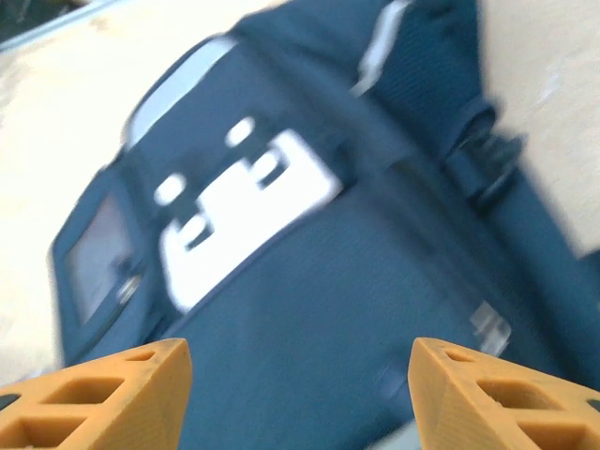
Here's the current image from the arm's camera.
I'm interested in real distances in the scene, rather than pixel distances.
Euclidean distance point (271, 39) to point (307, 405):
0.23 m
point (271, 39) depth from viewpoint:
0.26 m
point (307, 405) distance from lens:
0.18 m
